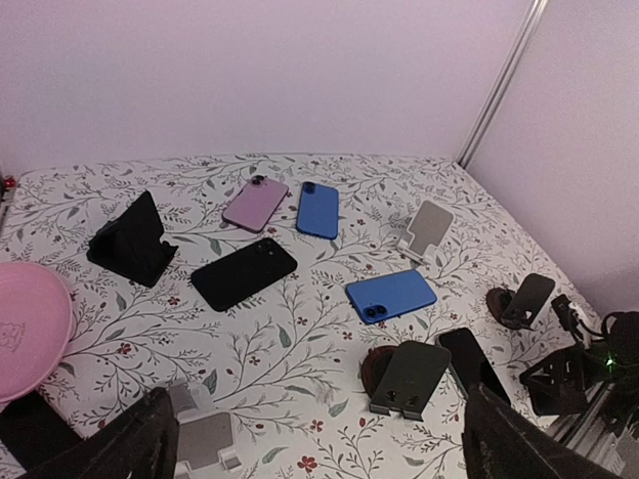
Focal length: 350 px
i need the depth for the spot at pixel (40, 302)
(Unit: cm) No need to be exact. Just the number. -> 33
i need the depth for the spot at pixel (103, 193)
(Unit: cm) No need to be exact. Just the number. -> 51
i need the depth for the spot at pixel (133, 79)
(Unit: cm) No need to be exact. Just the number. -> 49
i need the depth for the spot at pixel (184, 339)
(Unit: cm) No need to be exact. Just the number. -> 38
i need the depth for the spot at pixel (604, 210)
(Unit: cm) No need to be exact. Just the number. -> 64
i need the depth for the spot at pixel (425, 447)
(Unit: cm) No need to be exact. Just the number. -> 35
